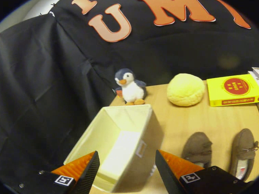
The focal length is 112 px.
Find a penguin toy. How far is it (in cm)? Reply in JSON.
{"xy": [130, 87], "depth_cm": 56.5}
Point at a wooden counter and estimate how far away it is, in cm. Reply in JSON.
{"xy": [177, 123], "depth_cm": 41.0}
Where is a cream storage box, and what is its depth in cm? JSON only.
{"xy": [116, 140], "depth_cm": 44.1}
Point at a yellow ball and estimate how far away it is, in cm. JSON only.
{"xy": [185, 89], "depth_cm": 38.6}
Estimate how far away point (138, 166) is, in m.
0.22
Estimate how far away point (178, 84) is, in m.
0.41
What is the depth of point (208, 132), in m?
0.30
